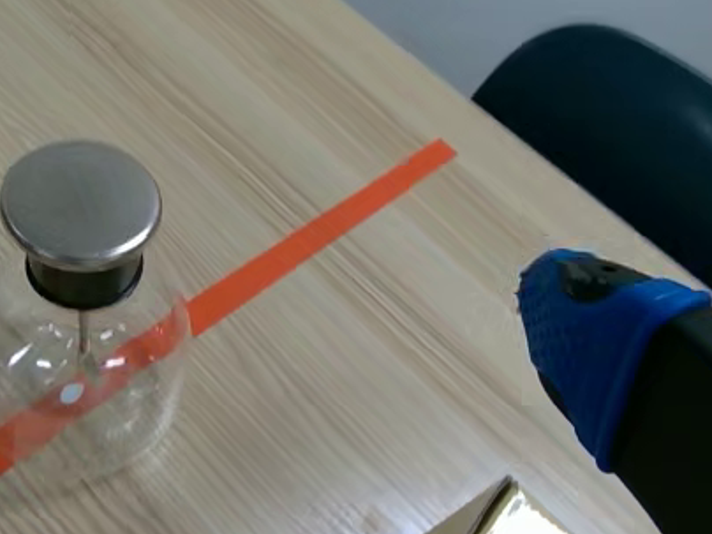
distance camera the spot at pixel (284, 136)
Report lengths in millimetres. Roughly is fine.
481 millimeters or so.

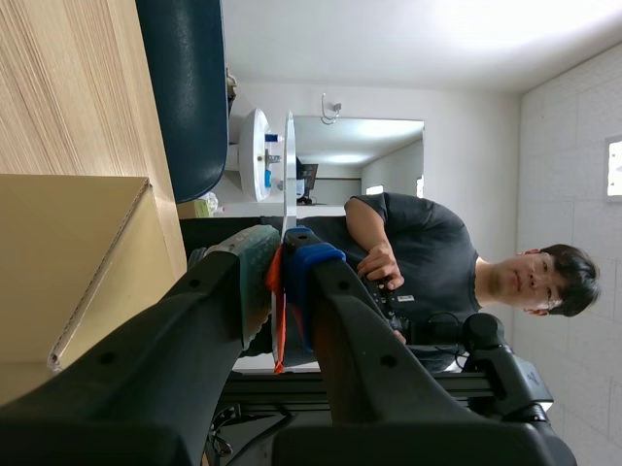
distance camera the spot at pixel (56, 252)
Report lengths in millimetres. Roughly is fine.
136 millimeters or so.

